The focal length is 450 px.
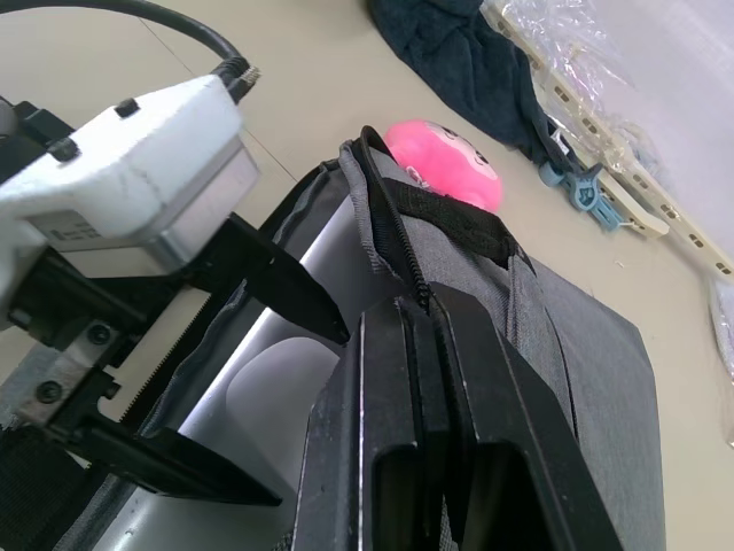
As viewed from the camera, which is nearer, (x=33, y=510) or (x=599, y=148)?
(x=33, y=510)

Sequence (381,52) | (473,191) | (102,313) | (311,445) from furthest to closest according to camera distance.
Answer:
(381,52)
(473,191)
(102,313)
(311,445)

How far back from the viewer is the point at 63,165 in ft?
0.28

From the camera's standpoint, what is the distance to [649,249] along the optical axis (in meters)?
0.51

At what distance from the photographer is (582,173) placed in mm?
463

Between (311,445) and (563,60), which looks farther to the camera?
(563,60)

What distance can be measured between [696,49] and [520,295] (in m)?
0.73

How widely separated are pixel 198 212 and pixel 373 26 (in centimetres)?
43.4

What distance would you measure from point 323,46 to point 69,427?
0.37m

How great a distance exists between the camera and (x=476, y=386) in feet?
0.20

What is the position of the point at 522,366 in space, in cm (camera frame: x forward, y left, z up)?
(6.7, -2.3, -1.4)

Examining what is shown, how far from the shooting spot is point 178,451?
0.497 feet

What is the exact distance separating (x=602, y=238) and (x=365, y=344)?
0.48m

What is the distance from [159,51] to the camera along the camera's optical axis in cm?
31.2

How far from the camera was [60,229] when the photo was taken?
0.293 ft

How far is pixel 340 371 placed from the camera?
68mm

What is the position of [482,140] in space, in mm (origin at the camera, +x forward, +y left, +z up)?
(454, -117, 132)

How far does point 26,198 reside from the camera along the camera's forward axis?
86 millimetres

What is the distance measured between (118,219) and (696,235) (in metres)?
0.60

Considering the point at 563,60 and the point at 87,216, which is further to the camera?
the point at 563,60

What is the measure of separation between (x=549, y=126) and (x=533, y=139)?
0.070 feet

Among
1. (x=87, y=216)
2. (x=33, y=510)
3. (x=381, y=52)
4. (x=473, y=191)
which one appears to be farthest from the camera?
(x=381, y=52)

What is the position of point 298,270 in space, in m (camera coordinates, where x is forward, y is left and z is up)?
(0.176, 0.026, 0.001)
